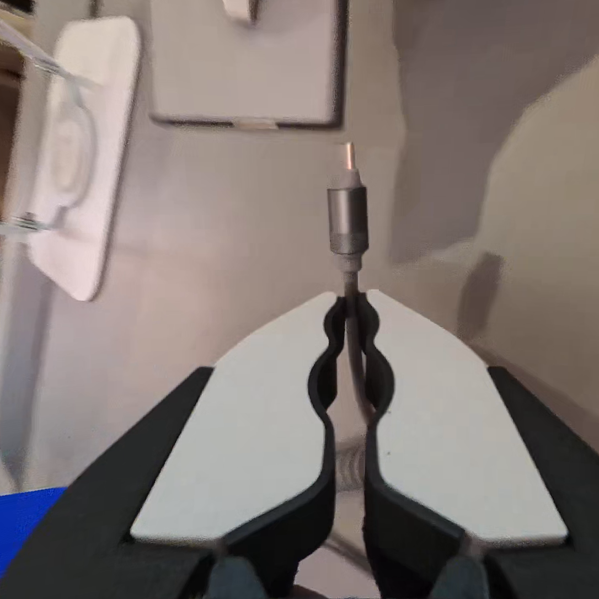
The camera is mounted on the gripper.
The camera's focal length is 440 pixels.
1. Taking the grey hub @ 246,28 as the closer one, how much farther is pixel 526,38?
2.3 centimetres
2. Taking pixel 193,303 as the closer one, how much farther is the white oval-lidded container @ 86,154?
10.8 centimetres
3. Taking pixel 410,129 as the closer one, how much farther is pixel 153,350?
14.0 centimetres
4. Taking pixel 384,399 as the closer one, how much farther is pixel 587,36?
5.0 centimetres
